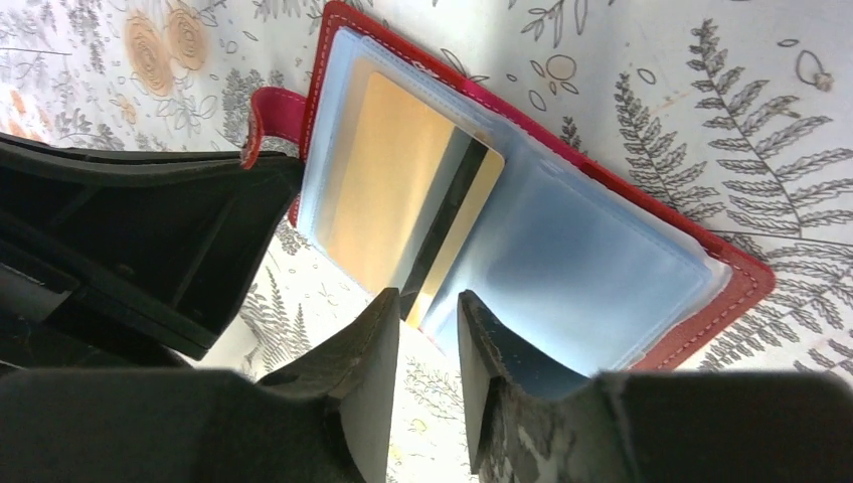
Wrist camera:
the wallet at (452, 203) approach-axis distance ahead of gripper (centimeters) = 2
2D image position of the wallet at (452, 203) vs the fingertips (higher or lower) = higher
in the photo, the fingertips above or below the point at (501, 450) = above
